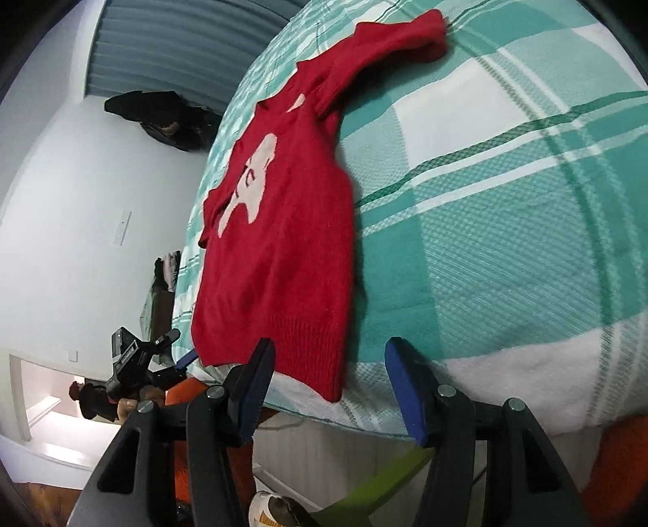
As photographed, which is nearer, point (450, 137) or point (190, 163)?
point (450, 137)

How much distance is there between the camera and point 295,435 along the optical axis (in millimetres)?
965

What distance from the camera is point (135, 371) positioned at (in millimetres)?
260

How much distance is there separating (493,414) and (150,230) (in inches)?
93.80

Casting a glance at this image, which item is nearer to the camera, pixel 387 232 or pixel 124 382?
pixel 387 232

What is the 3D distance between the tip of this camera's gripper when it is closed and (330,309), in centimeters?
2.9

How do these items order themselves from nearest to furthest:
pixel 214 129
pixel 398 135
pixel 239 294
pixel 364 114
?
pixel 398 135 < pixel 364 114 < pixel 239 294 < pixel 214 129

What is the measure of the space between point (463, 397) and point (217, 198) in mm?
509

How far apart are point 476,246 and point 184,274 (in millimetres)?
807

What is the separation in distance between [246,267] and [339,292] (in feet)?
0.41

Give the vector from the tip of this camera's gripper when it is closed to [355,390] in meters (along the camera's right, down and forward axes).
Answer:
(0.017, 0.036, 0.020)

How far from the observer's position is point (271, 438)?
43.05 inches

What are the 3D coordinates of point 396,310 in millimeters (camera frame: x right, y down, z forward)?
(35, 16, 123)

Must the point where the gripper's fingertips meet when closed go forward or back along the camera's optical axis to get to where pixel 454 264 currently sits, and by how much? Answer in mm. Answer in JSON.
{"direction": "back", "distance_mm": 27}

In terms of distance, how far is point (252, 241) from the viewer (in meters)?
0.24

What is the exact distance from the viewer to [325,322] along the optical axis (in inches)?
6.02

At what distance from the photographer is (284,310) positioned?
17.9cm

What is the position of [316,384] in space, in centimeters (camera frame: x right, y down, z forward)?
(-0.8, 7.0, 15.3)

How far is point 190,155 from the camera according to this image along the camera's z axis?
6.957 ft

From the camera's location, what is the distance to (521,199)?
0.08 meters

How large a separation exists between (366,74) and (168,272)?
1.80m

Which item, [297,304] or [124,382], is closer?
[297,304]

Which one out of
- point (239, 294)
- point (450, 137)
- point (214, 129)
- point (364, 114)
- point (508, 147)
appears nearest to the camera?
point (508, 147)

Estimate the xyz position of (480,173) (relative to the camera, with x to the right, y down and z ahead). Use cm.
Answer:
(7.3, -5.0, 9.6)

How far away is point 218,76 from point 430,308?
2805 millimetres

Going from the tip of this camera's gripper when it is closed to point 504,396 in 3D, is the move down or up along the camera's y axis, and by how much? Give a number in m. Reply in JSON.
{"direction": "down", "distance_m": 0.020}

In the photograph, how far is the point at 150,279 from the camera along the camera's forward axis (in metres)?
1.70
